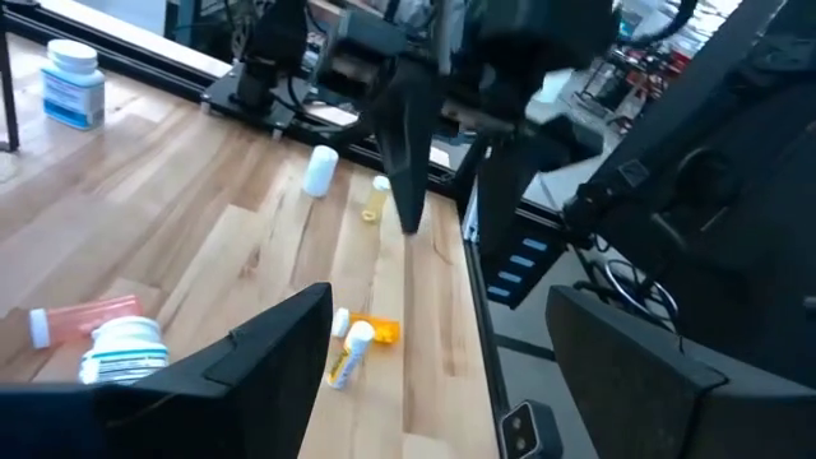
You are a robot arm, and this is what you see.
Input: tool tip to the orange bottle at pixel 64,324, distance please
Answer in cm. A rough figure will do. Reply in plain English.
Output: Distance from the fingertips to the orange bottle at pixel 64,324: 32 centimetres.
Input: Starting from the current fingertip position, how should the arm move in the gripper frame to reach the white cap at pixel 38,319? Answer in cm. A rough figure will do. Answer in a sentence.
Output: In the end effector's own frame, reaching the white cap at pixel 38,319 takes a move of 26 centimetres left, 10 centimetres down and 14 centimetres forward.
